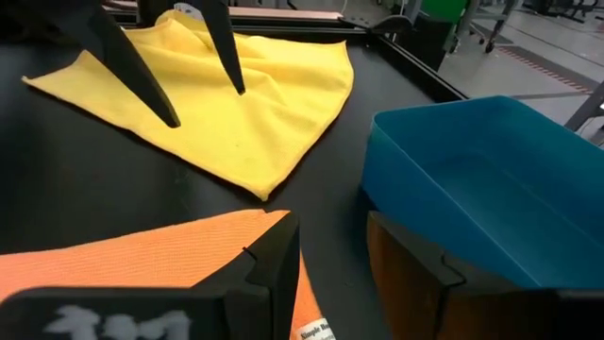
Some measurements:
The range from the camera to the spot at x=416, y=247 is 7cm.
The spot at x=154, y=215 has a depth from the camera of 22cm.
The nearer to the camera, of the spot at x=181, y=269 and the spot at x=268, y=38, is the spot at x=181, y=269.
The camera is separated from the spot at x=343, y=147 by 32cm.
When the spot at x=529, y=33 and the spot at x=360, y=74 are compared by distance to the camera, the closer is the spot at x=360, y=74.
